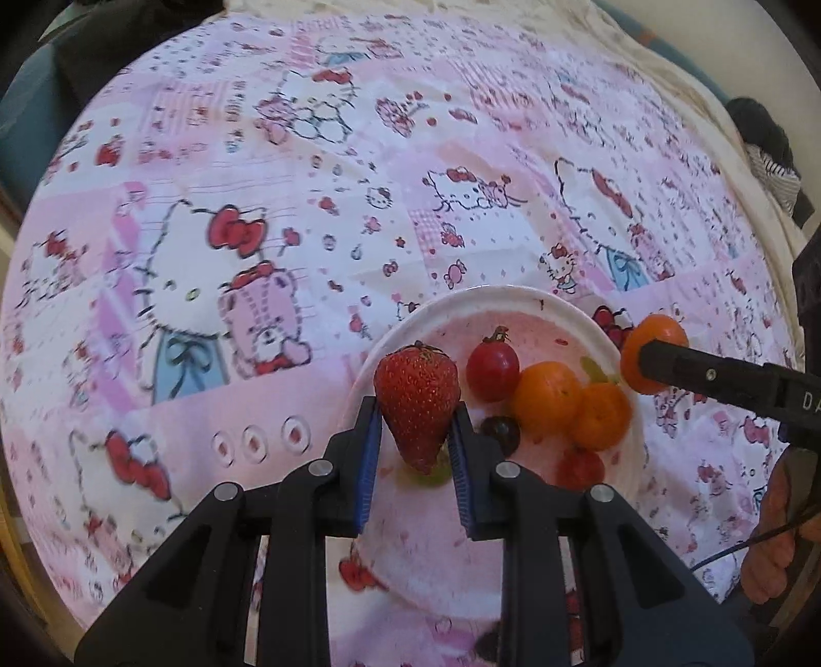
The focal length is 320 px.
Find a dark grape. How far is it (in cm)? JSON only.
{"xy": [503, 429], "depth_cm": 16.4}
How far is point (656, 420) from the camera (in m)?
0.195
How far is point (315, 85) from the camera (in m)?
0.230
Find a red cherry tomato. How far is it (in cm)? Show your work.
Position in the image: (491, 371)
Endpoints: (482, 342), (503, 399)
Size in the image = √((503 - 482)² + (399 - 342)²) = 61 px
Actual size ≈ 3.4 cm
Distance from the camera = focal length · actual size / size in the image = 320 · 3.4 / 61 = 17.8 cm
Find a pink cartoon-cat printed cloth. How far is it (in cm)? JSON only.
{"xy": [263, 193], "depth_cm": 18.0}
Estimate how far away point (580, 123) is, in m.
0.282
